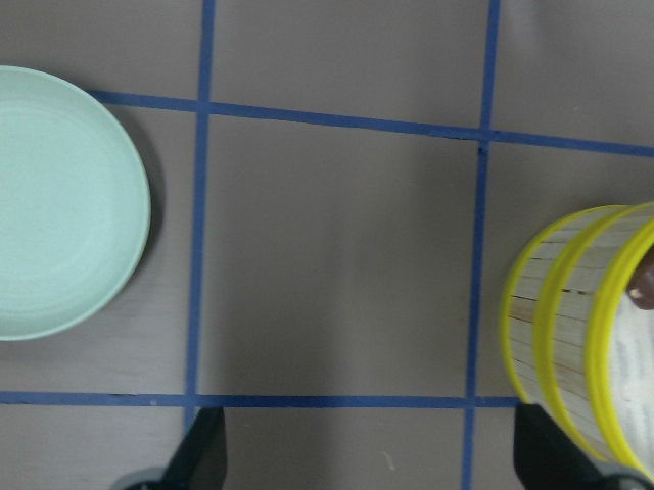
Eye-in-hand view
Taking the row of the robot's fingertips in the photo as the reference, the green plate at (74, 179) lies above it.
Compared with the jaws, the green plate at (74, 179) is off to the left.
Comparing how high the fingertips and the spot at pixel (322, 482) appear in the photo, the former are higher.
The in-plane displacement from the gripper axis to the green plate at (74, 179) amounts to 21.5 cm left and 8.8 cm up.
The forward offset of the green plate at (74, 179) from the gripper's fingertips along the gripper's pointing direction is 22.3 cm.
